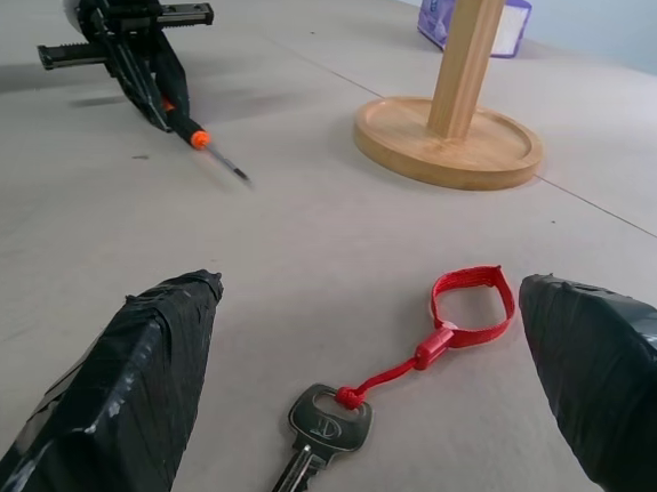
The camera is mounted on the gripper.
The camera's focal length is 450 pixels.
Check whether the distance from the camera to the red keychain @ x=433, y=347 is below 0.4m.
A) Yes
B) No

A)

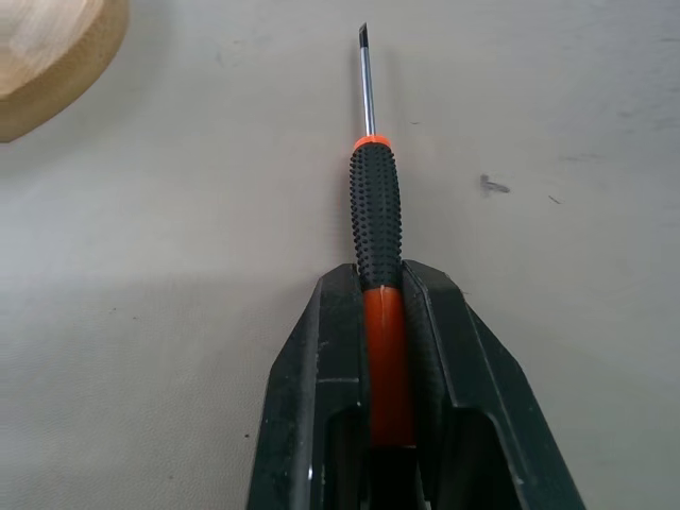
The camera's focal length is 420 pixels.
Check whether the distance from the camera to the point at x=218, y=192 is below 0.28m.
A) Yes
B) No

A)

